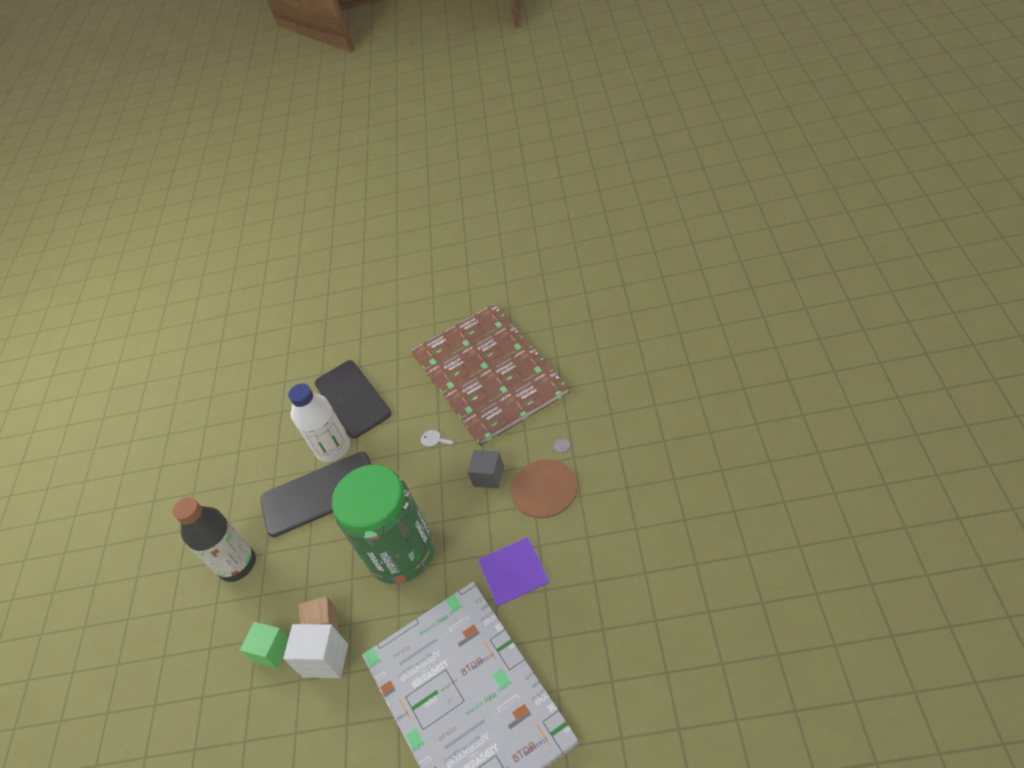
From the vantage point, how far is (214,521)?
1.021 meters

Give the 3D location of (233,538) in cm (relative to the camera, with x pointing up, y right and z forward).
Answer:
(-19.2, -34.6, 105.2)

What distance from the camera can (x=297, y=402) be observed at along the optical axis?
3.608 feet

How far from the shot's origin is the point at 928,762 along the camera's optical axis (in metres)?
0.810

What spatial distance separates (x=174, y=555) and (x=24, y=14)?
2.091 metres

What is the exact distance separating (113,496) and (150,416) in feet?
0.472

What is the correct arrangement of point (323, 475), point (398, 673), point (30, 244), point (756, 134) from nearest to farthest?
point (398, 673), point (323, 475), point (756, 134), point (30, 244)

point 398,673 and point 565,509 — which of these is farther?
point 565,509

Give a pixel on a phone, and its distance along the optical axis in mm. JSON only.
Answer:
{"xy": [353, 399], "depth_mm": 1239}

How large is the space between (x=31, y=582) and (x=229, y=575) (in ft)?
0.999

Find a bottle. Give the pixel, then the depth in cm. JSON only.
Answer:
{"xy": [214, 540], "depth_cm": 102.2}

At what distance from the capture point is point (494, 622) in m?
0.973

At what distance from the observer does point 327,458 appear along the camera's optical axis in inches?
46.38

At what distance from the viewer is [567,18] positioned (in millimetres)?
1841

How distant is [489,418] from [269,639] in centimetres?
39.8

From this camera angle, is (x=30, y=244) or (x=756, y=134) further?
(x=30, y=244)

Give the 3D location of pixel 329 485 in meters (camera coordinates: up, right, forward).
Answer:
(-0.138, -0.248, 1.148)

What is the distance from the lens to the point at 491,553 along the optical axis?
1.041 meters

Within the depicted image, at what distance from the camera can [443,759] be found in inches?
34.90
